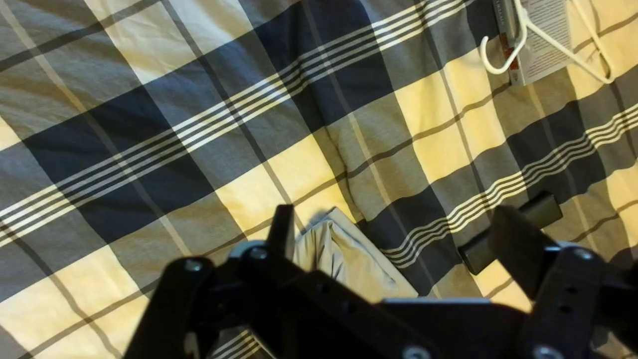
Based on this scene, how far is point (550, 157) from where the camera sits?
0.623m

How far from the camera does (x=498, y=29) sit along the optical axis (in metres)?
0.547

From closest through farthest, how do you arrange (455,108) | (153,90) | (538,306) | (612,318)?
(538,306), (612,318), (153,90), (455,108)

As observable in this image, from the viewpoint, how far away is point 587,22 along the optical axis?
22.86 inches

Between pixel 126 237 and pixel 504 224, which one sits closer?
pixel 504 224

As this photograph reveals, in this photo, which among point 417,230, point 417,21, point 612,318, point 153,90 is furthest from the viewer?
point 417,230

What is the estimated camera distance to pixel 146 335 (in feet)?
0.269

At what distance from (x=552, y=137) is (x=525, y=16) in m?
0.209

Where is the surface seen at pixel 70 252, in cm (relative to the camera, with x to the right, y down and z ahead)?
(-32.5, 9.2, 47.4)

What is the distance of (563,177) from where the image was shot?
63.6 cm

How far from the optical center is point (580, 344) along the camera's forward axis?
7.1cm

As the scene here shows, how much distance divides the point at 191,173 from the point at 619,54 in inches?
27.99

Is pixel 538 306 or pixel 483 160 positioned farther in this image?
pixel 483 160

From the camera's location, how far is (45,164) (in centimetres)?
44.6

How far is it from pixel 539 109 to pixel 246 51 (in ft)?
1.550

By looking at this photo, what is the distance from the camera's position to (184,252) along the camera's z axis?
510 mm

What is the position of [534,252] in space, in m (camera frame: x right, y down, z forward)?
(0.074, 0.025, 0.128)

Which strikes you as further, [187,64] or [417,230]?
[417,230]

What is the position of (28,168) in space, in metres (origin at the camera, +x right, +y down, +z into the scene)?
(-0.353, -0.015, 0.442)

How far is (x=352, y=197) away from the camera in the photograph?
1.809ft

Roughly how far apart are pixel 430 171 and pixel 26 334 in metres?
0.607

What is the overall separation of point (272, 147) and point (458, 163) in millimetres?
297

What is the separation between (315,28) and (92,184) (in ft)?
1.147
